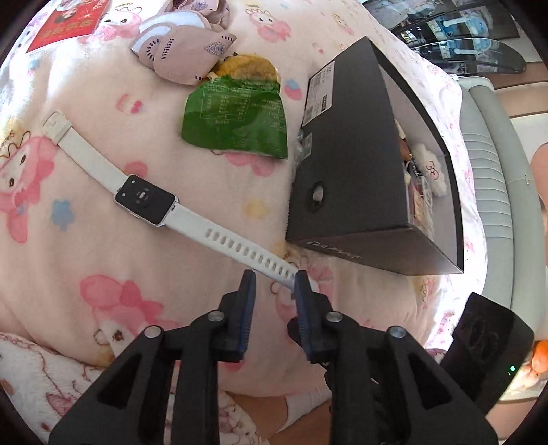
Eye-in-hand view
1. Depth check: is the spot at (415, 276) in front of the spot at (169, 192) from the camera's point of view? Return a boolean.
false
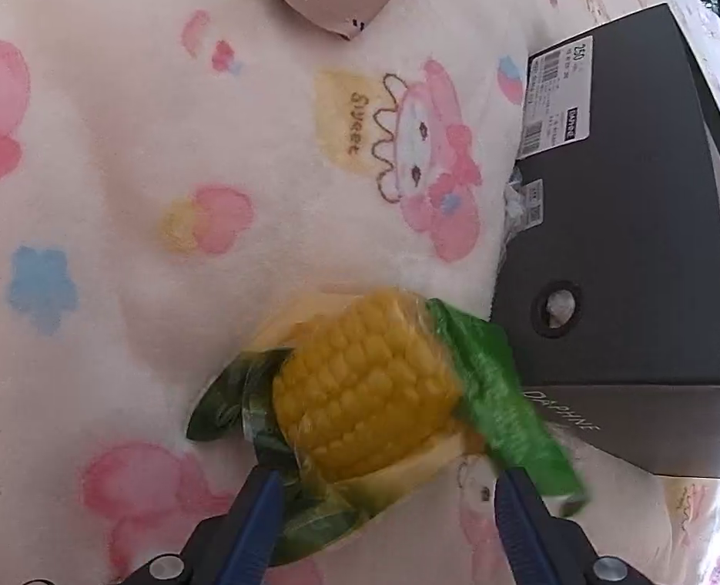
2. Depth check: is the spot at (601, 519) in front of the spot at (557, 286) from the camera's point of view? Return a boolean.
false
